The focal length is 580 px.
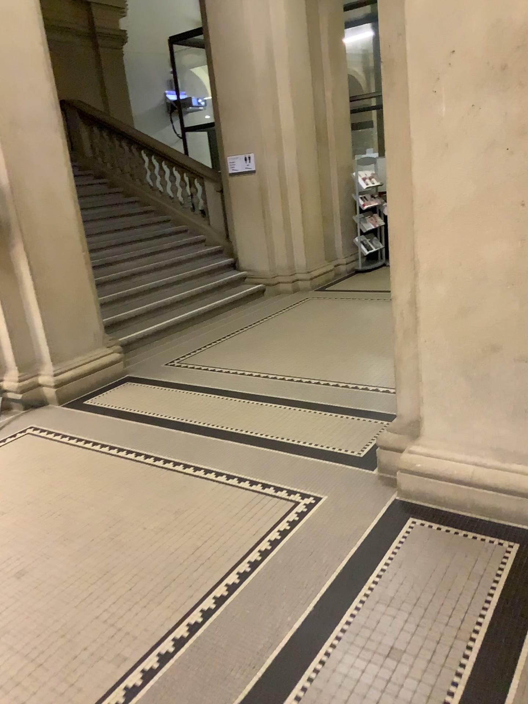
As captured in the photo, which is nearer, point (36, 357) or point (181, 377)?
point (36, 357)

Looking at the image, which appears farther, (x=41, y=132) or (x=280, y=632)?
(x=41, y=132)

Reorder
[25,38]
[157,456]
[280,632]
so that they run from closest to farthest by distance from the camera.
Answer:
[280,632] < [157,456] < [25,38]

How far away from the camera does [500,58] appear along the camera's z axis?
2.15 metres

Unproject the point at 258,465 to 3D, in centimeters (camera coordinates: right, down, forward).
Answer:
(-2, 69, 336)

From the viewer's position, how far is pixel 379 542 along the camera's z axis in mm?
2547

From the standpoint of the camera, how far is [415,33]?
7.58 feet

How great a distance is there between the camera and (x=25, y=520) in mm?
3039

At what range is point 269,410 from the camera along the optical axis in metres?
4.13

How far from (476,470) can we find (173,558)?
1416 mm

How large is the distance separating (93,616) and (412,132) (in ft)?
7.77

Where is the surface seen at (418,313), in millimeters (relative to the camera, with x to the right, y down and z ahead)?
(711, -141, 2670)

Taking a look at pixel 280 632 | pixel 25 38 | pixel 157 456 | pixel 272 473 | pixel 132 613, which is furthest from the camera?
pixel 25 38

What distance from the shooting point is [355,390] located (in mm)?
4230

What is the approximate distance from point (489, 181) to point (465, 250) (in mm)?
290

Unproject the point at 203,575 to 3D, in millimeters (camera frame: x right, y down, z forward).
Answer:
(-249, 970, 2453)

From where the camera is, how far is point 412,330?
2.78 meters

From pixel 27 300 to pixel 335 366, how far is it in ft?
8.16

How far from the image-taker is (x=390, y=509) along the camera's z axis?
279 centimetres

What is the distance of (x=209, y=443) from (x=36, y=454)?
1155 mm

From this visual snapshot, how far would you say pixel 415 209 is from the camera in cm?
257

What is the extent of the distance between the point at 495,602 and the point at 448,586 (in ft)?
0.58

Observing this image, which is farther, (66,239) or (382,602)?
(66,239)
